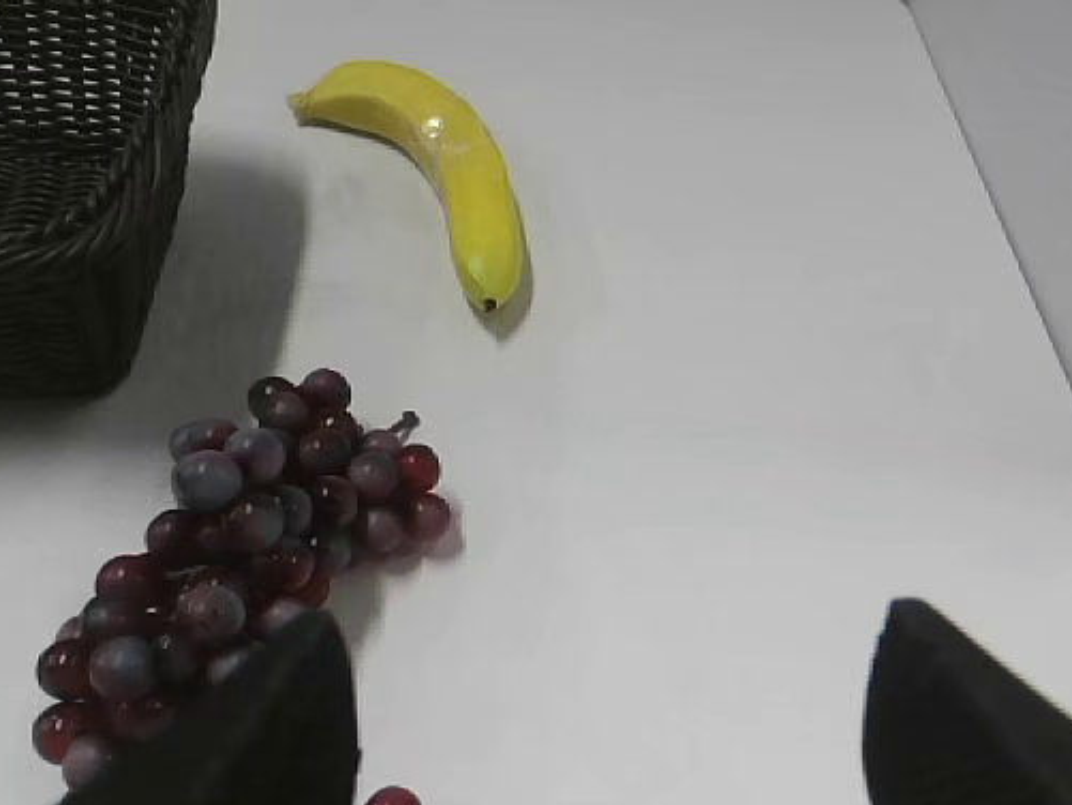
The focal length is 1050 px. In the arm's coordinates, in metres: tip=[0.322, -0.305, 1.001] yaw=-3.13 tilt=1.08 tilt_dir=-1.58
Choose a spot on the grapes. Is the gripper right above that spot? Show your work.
Grapes: at (240, 568)
Where the gripper would land: below the picture
Error right in the picture ~ -0.108 m
Error up in the picture ~ 0.123 m
Picture right, in the arm's axes = (cos(yaw), sin(yaw)) = (cos(-3.13), sin(-3.13)) = (-1.000, -0.012)
Picture up, in the arm's axes = (-sin(yaw), cos(yaw)) = (0.012, -1.000)
Move = error right * picture right + error up * picture up = -0.108 * (-1.000, -0.012) + 0.123 * (0.012, -1.000) = (0.109, -0.122) m
New position = tip + move = (0.322, -0.305) + (0.109, -0.122) = (0.431, -0.427) m
Length of the move = sqrt(0.109**2 + (-0.122)**2) = 0.164 m
Lined up (within 0.02 m)? 0.164 >= 0.02, so no
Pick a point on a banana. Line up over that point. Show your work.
Banana: at (443, 170)
Where the gripper would land: below the picture
Error right in the picture ~ -0.067 m
Error up in the picture ~ 0.352 m
Picture right, in the arm's axes = (cos(yaw), sin(yaw)) = (cos(-3.13), sin(-3.13)) = (-1.000, -0.012)
Picture up, in the arm's axes = (-sin(yaw), cos(yaw)) = (0.012, -1.000)
Move = error right * picture right + error up * picture up = -0.067 * (-1.000, -0.012) + 0.352 * (0.012, -1.000) = (0.071, -0.351) m
New position = tip + move = (0.322, -0.305) + (0.071, -0.351) = (0.393, -0.656) m
Length of the move = sqrt(0.071**2 + (-0.351)**2) = 0.358 m
Lined up before the move (within 0.02 m)? 0.358 >= 0.02, so no
